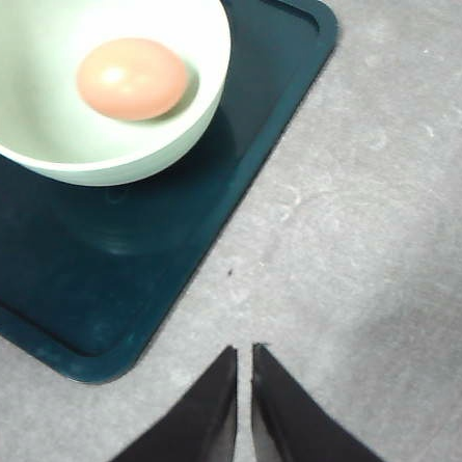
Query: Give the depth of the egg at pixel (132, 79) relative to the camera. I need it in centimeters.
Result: 24.6cm.
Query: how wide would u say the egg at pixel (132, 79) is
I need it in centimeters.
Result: 4.3cm.
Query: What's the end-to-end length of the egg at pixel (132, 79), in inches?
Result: 2.4in.
